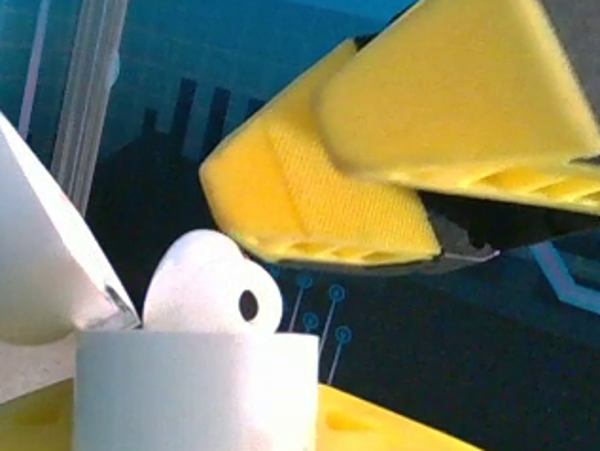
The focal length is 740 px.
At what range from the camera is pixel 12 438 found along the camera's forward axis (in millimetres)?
70

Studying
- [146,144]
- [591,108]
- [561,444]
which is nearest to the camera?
[591,108]

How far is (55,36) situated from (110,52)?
0.220 feet

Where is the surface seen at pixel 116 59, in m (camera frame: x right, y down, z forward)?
(-0.214, -0.193, 0.830)

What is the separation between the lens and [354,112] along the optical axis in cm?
11.6

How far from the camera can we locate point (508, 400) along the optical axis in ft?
2.433

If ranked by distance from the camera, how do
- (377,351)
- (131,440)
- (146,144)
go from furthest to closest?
(146,144), (377,351), (131,440)

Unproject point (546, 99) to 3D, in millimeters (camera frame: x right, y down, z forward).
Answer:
(35, -18, 111)

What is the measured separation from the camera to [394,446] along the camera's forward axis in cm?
7.5

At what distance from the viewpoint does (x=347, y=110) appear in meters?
0.116

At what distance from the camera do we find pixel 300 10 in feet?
2.456

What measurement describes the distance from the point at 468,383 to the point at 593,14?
669 millimetres

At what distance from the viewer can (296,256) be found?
16.9 cm

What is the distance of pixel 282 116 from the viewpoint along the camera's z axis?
16.7 centimetres

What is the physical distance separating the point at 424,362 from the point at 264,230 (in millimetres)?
634

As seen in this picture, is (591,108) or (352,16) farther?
(352,16)

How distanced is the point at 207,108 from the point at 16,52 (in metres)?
0.215

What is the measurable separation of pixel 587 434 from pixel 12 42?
0.667 metres

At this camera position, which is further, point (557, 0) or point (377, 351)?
point (377, 351)

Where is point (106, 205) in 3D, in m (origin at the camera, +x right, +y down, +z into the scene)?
(-0.233, -0.023, 0.870)

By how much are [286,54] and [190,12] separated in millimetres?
124

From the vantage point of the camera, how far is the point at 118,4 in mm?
808

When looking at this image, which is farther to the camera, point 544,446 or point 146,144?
point 146,144
